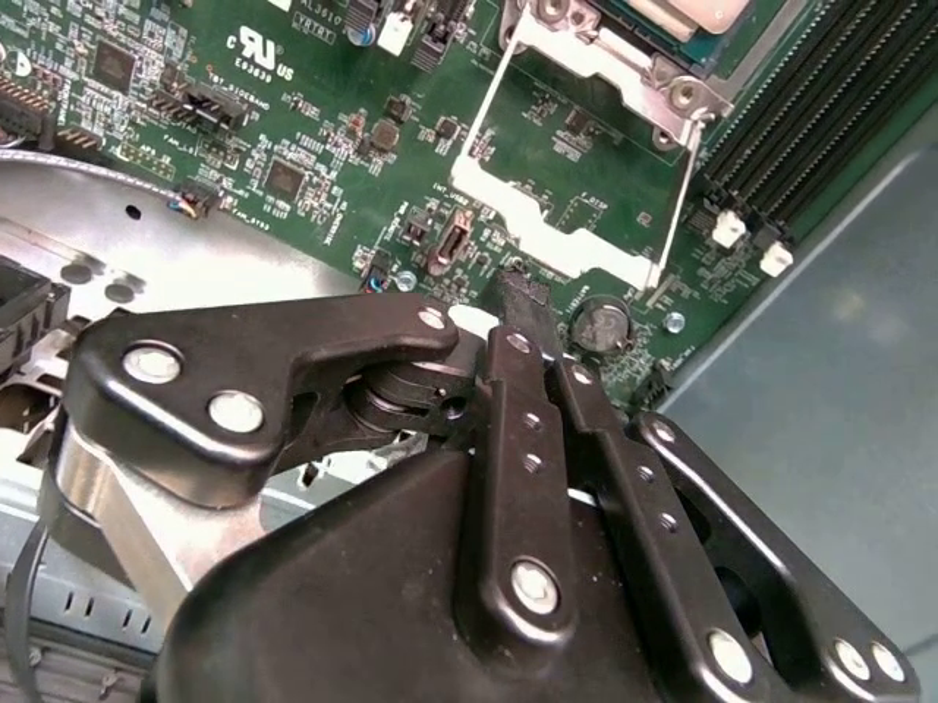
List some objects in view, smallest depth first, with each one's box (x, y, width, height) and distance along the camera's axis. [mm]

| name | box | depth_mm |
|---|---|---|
| silver metal bracket | [450, 0, 265, 290] | 161 |
| black memory slot | [750, 10, 188, 205] | 163 |
| black memory slot | [727, 3, 182, 199] | 171 |
| square black chip | [91, 41, 45, 54] | 175 |
| black memory slot | [705, 0, 151, 183] | 175 |
| square black chip | [435, 117, 25, 24] | 181 |
| black memory slot | [772, 44, 166, 180] | 187 |
| green circuit board | [0, 0, 765, 403] | 188 |
| black plastic connector | [176, 177, 48, 41] | 189 |
| square black chip | [264, 158, 41, 44] | 193 |
| black plastic connector | [627, 362, 47, 52] | 226 |

